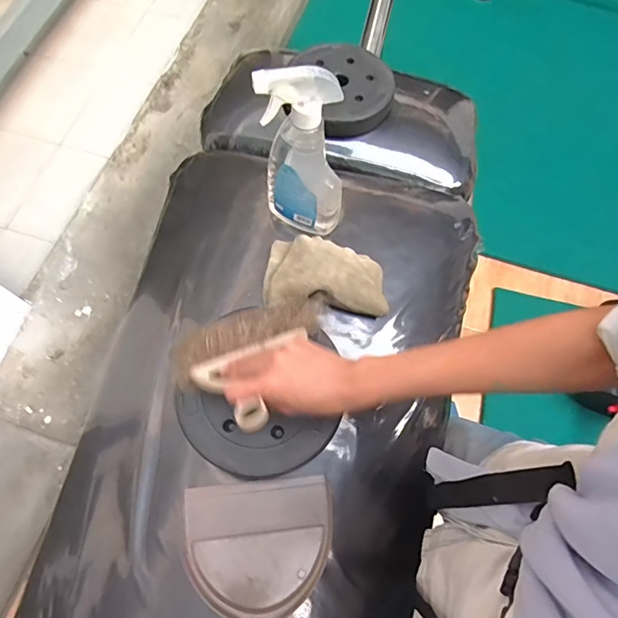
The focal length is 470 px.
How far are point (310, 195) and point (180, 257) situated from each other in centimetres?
20.9

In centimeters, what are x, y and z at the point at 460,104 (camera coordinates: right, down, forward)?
(27.2, -36.7, 84.0)

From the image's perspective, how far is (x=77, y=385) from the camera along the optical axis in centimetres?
115.7

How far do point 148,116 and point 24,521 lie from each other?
1.198 metres

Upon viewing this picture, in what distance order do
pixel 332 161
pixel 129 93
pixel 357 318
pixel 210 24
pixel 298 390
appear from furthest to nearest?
pixel 129 93 > pixel 210 24 > pixel 332 161 > pixel 357 318 > pixel 298 390

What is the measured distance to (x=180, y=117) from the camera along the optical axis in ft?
4.892

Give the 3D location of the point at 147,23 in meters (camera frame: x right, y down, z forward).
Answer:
(-0.707, -1.249, 2.051)

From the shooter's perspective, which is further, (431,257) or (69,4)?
(69,4)

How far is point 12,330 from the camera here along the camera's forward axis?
4.082 ft

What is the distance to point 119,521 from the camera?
52.0cm

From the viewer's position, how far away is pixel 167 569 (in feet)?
1.633

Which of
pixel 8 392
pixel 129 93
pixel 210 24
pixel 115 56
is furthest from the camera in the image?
pixel 115 56

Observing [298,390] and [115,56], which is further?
[115,56]

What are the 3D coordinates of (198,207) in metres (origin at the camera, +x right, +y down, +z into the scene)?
(-0.156, -0.143, 0.661)

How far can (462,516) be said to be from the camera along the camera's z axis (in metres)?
0.429

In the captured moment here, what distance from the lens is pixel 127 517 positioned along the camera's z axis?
52.1 centimetres

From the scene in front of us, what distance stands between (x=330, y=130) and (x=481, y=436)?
493 mm

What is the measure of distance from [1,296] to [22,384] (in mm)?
230

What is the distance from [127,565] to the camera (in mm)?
498

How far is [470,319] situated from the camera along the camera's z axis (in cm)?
135.6

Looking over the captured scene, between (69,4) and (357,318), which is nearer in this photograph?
(357,318)

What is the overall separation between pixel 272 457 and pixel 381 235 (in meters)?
0.319

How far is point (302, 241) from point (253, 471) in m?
0.274
